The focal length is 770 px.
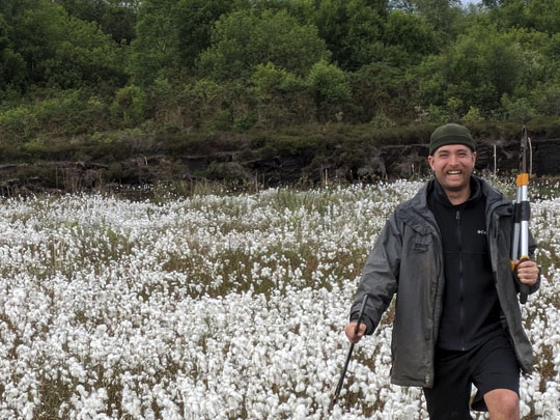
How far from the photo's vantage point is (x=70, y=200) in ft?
60.3

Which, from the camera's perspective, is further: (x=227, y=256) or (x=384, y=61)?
(x=384, y=61)

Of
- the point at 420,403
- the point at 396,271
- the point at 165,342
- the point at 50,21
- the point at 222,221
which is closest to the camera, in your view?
the point at 396,271

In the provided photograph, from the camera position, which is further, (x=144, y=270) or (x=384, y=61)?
(x=384, y=61)

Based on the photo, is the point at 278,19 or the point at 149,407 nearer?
the point at 149,407

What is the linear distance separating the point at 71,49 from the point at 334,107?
26961 mm

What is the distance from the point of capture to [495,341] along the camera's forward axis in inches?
153

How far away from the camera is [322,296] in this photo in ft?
27.5

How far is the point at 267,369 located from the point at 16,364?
7.63 feet

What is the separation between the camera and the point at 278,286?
30.3 ft

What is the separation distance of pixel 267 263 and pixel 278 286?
116 centimetres

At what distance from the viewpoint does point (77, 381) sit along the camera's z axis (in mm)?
6495

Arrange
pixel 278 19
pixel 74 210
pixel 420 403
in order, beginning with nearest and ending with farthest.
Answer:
pixel 420 403, pixel 74 210, pixel 278 19

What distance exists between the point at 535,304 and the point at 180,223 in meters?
7.70

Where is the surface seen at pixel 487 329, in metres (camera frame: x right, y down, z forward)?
(1.07, 0.61, 3.93)

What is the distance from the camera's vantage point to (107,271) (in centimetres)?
1024

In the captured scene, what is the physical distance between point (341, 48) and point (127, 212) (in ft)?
99.4

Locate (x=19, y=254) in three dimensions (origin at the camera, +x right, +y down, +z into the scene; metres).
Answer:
(-3.89, 0.67, 11.68)

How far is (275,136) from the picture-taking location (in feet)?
75.7

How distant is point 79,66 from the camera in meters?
50.2

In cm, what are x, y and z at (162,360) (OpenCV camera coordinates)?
(-102, 131, 674)

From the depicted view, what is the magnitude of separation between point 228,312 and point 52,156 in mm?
16660

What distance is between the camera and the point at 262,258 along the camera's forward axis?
10.6m
